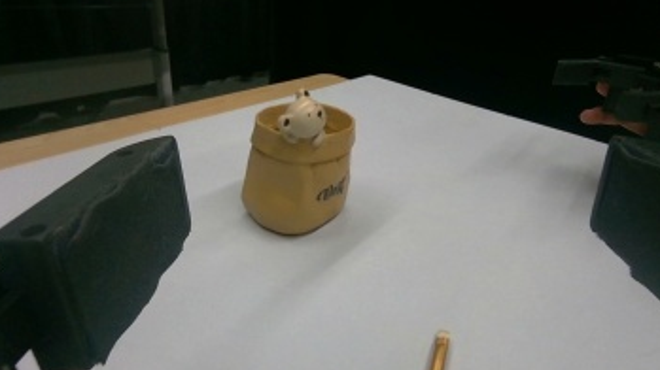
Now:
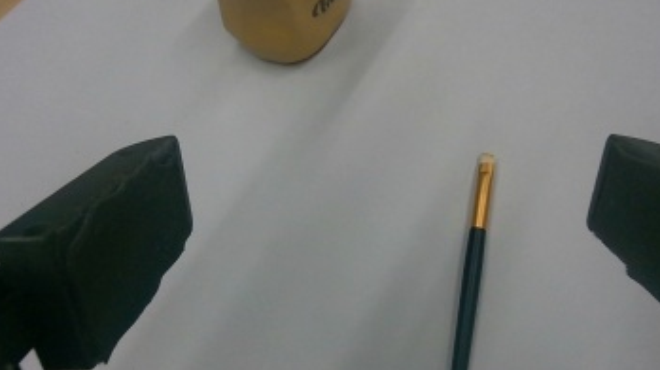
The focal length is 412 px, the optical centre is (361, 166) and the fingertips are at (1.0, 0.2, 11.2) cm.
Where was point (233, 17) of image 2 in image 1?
[253, 188]
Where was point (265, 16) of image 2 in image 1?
[281, 188]
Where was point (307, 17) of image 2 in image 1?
[312, 198]
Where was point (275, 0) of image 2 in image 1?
[294, 177]
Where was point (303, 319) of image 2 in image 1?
out of view
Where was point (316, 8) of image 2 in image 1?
[320, 194]
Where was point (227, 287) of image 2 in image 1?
out of view
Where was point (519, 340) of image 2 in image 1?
out of view
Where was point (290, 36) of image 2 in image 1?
[295, 209]
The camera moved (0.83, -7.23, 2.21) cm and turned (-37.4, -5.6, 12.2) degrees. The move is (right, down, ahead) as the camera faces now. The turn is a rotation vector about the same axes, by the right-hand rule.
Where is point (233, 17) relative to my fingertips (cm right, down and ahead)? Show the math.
Match in image 1: (253, 188)
Lens distortion: small
With the camera's turn undone = (253, 188) rotated by (37.4, 5.6, -12.2) degrees = (256, -85)
Shift in y = -85 - 17 = -102 px
Pixels from centre = -85 - 166 = -251 px
Depth = (focal length × move down - pixels from centre × move ahead) / shift = (412 × (-7.23) - (-251) × 2.21) / (-102) = (-2978.76 - (-554.71)) / (-102) = -2424.05 / (-102) = 23.8 cm
Right of the camera = (x - centre x) × depth / focal length = (233 - 361) × 23.8 / 412 = -7.4 cm
Down from the camera = (y - centre y) × depth / focal length = (17 - 166) × 23.8 / 412 = -8.6 cm
Offset = (right, down, depth) - fingertips = (-7.4, -8.6, 23.8) - (1.0, 0.2, 11.2) = (-8.4, -8.8, 12.6) cm
Between the fingers? no
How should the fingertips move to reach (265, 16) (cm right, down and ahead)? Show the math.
Match in image 1: (281, 188)
Lens distortion: small
With the camera's turn undone = (281, 188) rotated by (37.4, 5.6, -12.2) degrees = (287, -94)
Shift in y = -94 - 16 = -110 px
Pixels from centre = -94 - 166 = -260 px
Depth = (focal length × move down - pixels from centre × move ahead) / shift = (412 × (-7.23) - (-260) × 2.21) / (-110) = (-2978.76 - (-574.6)) / (-110) = -2404.16 / (-110) = 21.9 cm
Right of the camera = (x - centre x) × depth / focal length = (265 - 361) × 21.9 / 412 = -5.1 cm
Down from the camera = (y - centre y) × depth / focal length = (16 - 166) × 21.9 / 412 = -8.0 cm
Offset = (right, down, depth) - fingertips = (-5.1, -8.0, 21.9) - (1.0, 0.2, 11.2) = (-6.1, -8.2, 10.7) cm
Between the fingers? no
